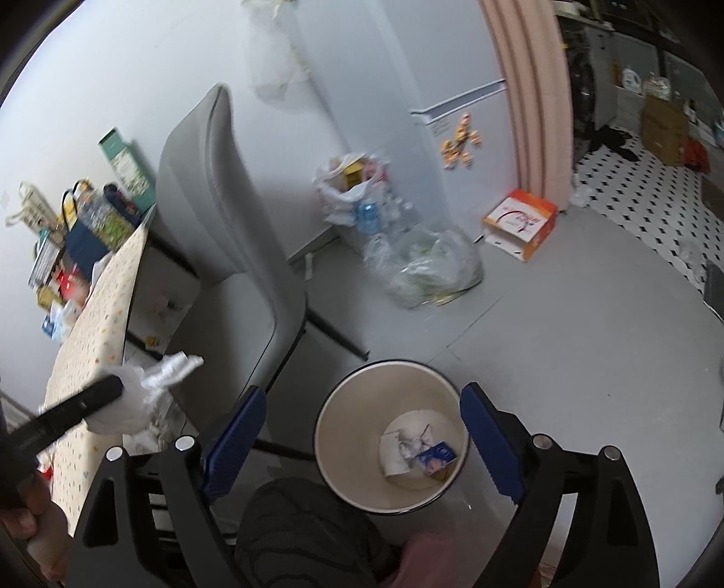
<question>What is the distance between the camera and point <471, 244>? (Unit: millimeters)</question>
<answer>740 mm</answer>
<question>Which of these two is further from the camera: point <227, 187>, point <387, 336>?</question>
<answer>point <387, 336></answer>
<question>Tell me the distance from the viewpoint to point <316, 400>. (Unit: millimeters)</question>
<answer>920 mm</answer>
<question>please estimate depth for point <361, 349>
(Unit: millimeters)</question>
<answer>969 mm</answer>
